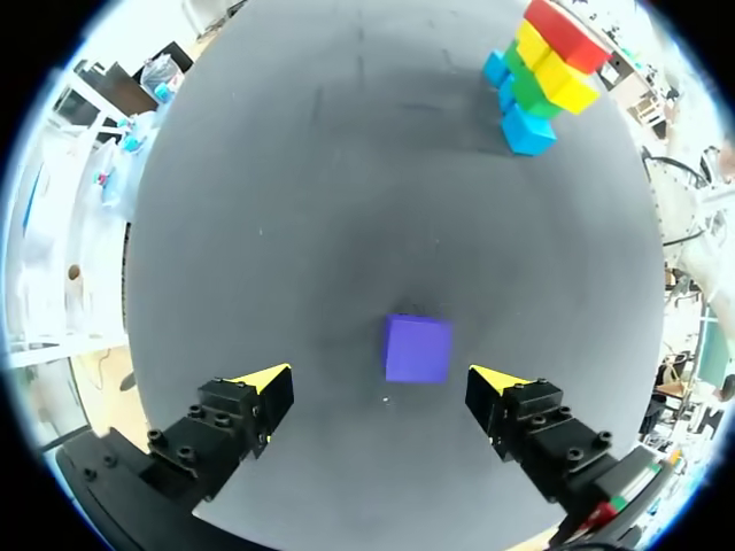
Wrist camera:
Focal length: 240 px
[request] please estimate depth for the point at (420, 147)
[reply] Approximately 14.7cm.
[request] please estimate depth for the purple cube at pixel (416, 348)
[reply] Approximately 11.1cm.
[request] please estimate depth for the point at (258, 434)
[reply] Approximately 6.7cm.
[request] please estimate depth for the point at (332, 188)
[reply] Approximately 14.2cm.
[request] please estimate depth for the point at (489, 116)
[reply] Approximately 15.2cm.
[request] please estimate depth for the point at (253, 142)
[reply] Approximately 14.0cm.
